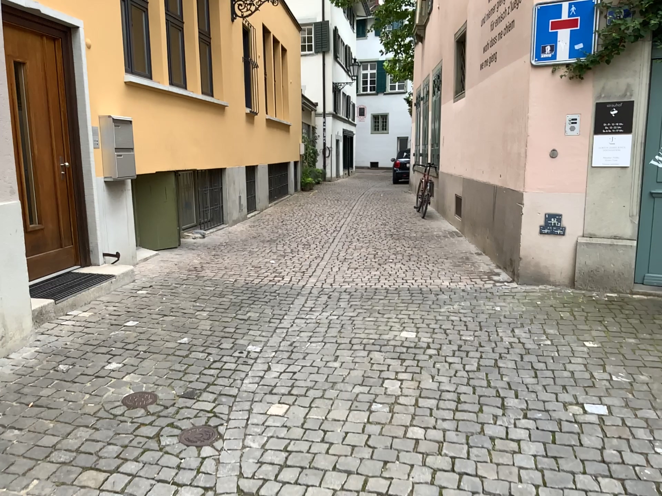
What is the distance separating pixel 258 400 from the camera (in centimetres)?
312

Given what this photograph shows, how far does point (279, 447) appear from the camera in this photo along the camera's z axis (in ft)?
8.66

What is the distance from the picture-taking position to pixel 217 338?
4102 mm

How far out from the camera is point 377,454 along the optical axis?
255cm

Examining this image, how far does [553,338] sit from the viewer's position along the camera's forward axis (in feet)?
12.9

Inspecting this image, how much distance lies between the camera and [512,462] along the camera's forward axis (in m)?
2.47

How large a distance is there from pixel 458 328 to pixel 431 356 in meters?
0.64

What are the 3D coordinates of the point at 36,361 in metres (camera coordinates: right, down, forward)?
(-1.84, 0.72, 3.50)

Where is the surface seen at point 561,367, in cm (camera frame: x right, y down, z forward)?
(147, 74, 344)

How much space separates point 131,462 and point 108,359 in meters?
1.27

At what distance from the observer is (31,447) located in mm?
2562

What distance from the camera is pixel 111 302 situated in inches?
189

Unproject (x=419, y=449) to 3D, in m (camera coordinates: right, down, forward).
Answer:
(0.44, 0.95, 2.59)

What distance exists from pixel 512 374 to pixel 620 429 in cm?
72

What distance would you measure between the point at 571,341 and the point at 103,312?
361 cm

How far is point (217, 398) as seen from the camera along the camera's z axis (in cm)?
315

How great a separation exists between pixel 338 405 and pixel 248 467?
2.34ft
